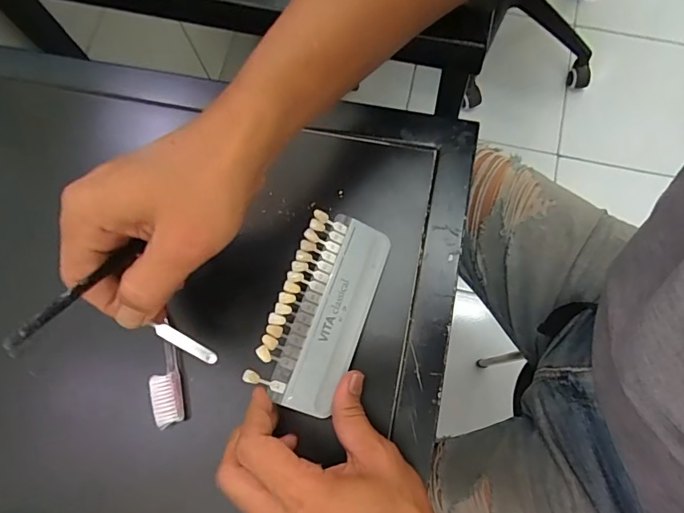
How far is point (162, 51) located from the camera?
792 millimetres

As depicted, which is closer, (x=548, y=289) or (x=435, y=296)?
(x=435, y=296)

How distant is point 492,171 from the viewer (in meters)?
0.561

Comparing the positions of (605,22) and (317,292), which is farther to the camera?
(605,22)

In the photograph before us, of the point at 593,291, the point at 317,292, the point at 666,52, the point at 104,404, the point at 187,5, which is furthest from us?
the point at 666,52

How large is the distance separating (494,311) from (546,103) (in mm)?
886

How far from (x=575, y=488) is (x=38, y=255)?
1.980 feet

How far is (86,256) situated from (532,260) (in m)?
0.435

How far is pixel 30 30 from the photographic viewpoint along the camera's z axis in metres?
0.697

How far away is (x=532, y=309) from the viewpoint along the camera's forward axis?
0.501 m

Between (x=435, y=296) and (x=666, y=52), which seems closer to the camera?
(x=435, y=296)

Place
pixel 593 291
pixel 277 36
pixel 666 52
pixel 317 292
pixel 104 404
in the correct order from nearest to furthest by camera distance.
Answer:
pixel 277 36 → pixel 317 292 → pixel 593 291 → pixel 104 404 → pixel 666 52

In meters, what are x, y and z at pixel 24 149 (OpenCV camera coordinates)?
(-0.314, -0.104, 0.494)

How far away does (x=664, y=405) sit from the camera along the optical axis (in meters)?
0.284

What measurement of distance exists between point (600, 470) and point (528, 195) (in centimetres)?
30.9

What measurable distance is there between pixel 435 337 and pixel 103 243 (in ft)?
0.743

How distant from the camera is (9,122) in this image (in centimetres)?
47.4

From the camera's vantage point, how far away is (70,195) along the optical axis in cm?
25.0

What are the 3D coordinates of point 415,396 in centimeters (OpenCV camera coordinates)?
(5.6, 10.5, 32.9)

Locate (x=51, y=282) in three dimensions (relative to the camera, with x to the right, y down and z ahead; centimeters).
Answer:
(-31.8, 3.1, 53.4)

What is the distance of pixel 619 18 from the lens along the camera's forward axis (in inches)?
50.00

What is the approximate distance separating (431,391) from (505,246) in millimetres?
261

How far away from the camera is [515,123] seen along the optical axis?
1208 mm
